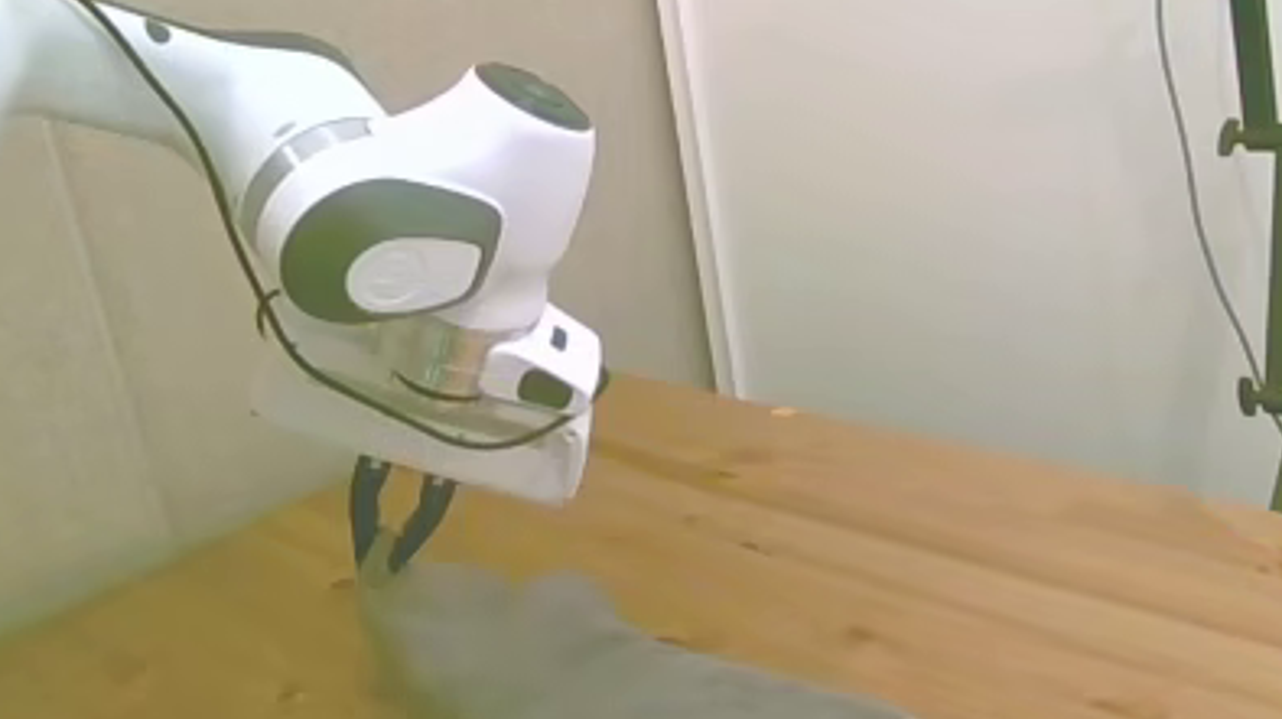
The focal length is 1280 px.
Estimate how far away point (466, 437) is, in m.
0.757
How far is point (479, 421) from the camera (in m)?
0.755
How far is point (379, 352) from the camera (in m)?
0.730
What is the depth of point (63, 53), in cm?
57.7
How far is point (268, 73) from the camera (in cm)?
65.7
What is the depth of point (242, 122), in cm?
64.1
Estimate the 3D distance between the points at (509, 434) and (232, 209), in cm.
21.1
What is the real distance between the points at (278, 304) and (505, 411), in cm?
14.3
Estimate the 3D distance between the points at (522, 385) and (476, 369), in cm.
2.9
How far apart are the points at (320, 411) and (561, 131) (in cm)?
23.6
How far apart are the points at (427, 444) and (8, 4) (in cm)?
35.5
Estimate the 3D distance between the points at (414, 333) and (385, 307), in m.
0.076
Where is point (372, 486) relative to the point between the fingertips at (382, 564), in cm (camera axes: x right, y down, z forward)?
0.6, -5.8, -4.1
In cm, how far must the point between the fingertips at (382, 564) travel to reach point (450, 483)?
9.0
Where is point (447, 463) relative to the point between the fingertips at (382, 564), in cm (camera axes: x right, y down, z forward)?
5.6, -7.5, -5.5
